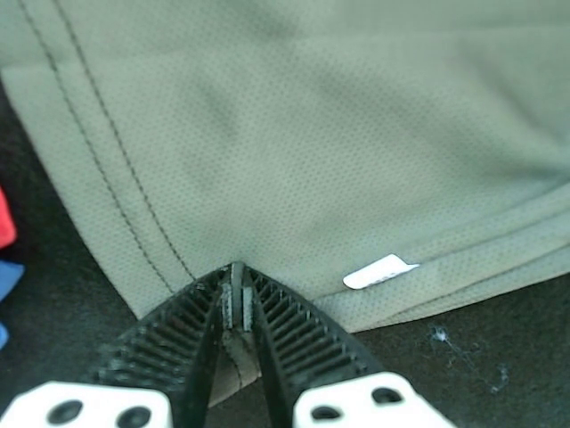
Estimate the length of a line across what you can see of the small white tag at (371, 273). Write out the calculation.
True size ≈ 2.3 cm
Edge pixels: (345, 285), (403, 261)
Size in pixels = sqrt((403 - 345)^2 + (285 - 261)^2) = 63 px
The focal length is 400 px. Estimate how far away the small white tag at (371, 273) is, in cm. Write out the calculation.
Distance from the camera = focal length * true size / size in pixels = 400 * 2.3 / 63 = 14.6 cm
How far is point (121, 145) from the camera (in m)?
0.133
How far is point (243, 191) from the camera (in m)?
0.139
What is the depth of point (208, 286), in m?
0.132
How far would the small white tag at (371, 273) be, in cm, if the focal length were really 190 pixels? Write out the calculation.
Distance from the camera = focal length * true size / size in pixels = 190 * 2.3 / 63 = 6.9 cm
